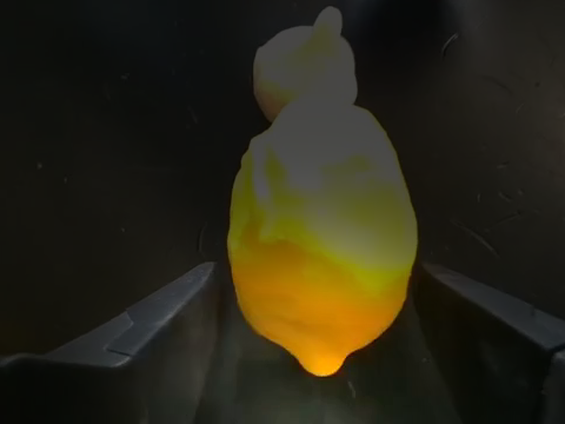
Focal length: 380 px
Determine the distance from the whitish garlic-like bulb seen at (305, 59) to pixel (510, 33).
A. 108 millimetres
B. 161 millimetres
A
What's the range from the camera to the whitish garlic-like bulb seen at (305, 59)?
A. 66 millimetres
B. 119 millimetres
B
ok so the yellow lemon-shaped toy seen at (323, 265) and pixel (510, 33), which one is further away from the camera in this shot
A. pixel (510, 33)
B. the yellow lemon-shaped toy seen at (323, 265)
A
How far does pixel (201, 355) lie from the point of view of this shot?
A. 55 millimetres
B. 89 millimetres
B
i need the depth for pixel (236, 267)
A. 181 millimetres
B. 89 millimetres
B
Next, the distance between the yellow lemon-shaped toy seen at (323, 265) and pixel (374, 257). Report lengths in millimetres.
12 millimetres
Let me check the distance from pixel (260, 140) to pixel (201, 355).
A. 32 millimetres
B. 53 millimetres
B
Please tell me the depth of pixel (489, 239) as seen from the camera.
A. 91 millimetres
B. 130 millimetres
B
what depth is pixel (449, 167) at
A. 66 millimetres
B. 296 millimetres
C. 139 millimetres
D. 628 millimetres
C
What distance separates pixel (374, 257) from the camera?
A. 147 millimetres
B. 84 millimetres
B
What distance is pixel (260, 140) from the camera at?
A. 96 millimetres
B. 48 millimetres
A
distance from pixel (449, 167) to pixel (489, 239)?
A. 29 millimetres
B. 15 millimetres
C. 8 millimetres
A
